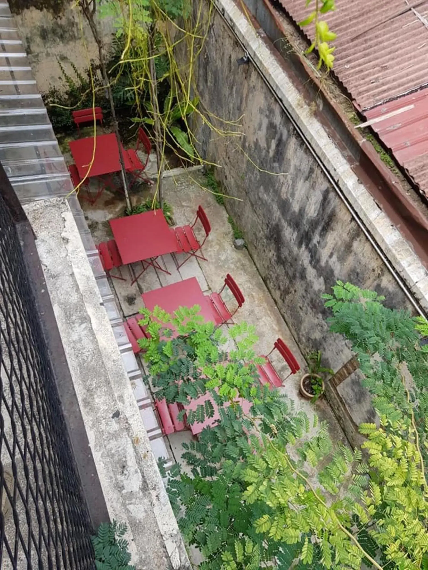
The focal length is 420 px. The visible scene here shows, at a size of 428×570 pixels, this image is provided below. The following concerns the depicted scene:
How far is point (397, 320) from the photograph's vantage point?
4.29 m

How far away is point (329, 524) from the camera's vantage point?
273 cm

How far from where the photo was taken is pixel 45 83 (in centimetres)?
941

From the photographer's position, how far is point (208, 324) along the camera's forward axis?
15.3 feet

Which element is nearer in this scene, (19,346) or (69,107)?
(19,346)

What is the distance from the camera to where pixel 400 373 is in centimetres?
413

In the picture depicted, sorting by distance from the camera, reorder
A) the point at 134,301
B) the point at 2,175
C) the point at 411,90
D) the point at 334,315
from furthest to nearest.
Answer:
the point at 134,301 > the point at 334,315 > the point at 411,90 > the point at 2,175

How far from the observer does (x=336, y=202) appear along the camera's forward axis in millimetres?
5703

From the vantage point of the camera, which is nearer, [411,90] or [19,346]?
[19,346]

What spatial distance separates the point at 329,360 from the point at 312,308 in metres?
0.87

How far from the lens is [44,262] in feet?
12.3

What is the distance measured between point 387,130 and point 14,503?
514 cm

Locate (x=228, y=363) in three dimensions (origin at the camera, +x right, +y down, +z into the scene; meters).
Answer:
(0.15, 0.82, 4.41)

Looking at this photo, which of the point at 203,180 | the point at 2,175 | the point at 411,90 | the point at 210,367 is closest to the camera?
the point at 2,175

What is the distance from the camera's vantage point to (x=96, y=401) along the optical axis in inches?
130

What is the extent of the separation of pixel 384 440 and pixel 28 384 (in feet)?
8.30

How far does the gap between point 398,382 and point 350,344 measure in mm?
2296

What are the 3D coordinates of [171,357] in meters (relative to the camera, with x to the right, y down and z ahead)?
(-0.44, 0.76, 4.47)

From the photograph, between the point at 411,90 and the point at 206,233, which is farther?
the point at 206,233

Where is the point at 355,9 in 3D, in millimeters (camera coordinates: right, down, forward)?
(1909, -3726, 5727)

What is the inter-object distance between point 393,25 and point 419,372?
4.42m

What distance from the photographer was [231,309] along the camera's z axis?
7855 mm

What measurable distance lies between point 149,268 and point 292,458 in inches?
164
